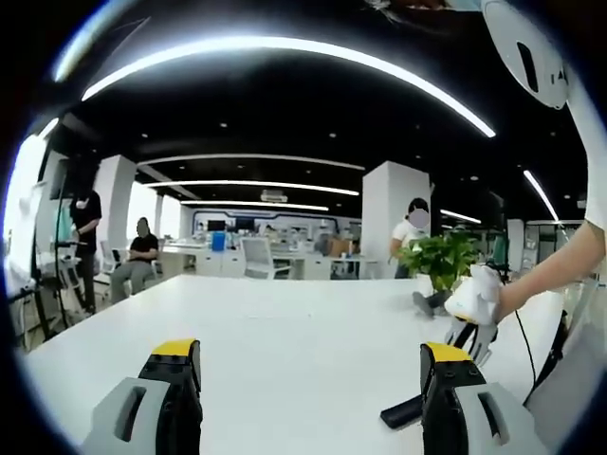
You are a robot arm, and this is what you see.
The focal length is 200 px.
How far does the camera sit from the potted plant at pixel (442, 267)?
It's 0.63 m away.
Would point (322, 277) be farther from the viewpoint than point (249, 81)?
yes
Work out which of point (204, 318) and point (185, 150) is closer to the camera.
Pretty sure it's point (204, 318).
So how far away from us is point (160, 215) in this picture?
That's 3.87 m.
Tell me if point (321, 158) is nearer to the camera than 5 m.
yes
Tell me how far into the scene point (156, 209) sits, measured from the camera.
Estimated at 3.68 m.
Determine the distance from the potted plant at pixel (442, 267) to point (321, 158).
2.96 m or so.
